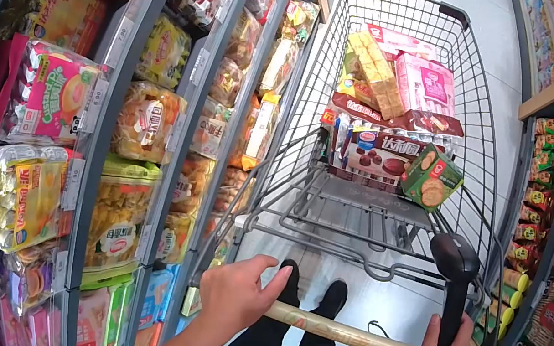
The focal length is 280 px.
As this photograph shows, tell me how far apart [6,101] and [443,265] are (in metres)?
0.650

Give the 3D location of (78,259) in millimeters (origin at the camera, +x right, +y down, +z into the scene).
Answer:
(-397, 166, 441)

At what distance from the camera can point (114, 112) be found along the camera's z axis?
0.451 m

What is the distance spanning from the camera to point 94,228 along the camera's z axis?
0.516 metres

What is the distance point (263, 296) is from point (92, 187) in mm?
377

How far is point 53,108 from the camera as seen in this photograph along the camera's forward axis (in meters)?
0.331

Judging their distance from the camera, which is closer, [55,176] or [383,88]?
[55,176]

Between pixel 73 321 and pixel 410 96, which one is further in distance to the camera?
pixel 410 96

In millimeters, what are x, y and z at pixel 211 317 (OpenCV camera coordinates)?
(-82, 188, 323)

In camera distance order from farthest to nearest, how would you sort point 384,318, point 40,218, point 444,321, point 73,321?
1. point 384,318
2. point 73,321
3. point 40,218
4. point 444,321

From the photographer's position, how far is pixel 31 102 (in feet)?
0.938

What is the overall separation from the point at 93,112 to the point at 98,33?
0.685ft

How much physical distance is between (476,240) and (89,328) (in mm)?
975

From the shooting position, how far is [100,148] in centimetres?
44.5

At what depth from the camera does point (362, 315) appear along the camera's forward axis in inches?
44.51

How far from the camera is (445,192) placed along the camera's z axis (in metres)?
0.580

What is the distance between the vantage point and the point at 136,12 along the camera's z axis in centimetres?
41.8

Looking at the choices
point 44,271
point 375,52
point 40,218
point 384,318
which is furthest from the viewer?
point 384,318

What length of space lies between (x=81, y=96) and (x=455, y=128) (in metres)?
0.808

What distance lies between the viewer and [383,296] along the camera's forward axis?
3.676ft

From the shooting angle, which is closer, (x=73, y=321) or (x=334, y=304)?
(x=73, y=321)

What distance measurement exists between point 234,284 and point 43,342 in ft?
1.702

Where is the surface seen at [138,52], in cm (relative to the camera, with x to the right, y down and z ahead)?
(-24.7, -24.3, 45.4)
